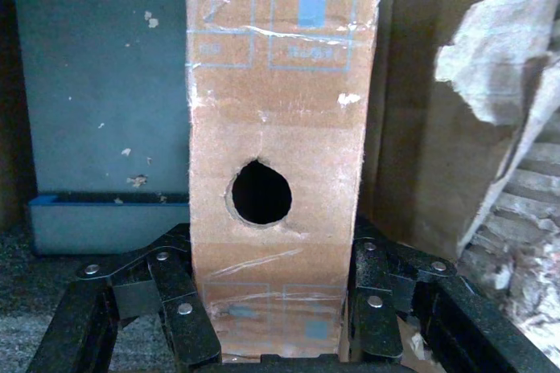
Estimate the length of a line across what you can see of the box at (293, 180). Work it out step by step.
Real size ≈ 5.0 cm
Edges: (190, 180), (360, 180)
Apparent size = 360 - 190 = 170 px
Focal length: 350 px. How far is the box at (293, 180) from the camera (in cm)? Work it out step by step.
Depth = focal length * real size / apparent size = 350 * 5.0 / 170 = 10.3 cm
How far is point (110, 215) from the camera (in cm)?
23.1
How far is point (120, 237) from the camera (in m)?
0.237
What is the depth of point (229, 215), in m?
0.107
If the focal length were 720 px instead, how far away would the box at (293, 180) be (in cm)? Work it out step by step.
Depth = focal length * real size / apparent size = 720 * 5.0 / 170 = 21.2 cm
